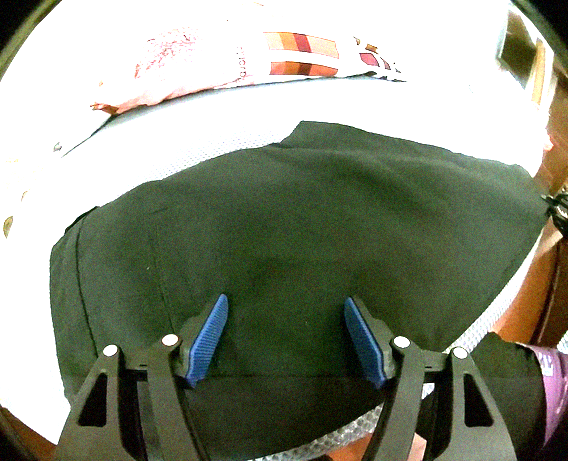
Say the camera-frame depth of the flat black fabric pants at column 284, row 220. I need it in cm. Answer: ~14.0cm
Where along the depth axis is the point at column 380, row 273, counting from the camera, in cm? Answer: ~12.6cm
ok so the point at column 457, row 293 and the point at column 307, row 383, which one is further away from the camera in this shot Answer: the point at column 457, row 293
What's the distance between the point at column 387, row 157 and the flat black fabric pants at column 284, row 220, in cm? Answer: ~13.7cm
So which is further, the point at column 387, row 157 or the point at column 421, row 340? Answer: the point at column 387, row 157
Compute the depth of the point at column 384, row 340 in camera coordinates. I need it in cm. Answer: ~7.3cm
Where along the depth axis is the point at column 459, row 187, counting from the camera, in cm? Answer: ~18.0cm
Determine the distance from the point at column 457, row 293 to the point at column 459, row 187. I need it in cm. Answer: ~13.2cm
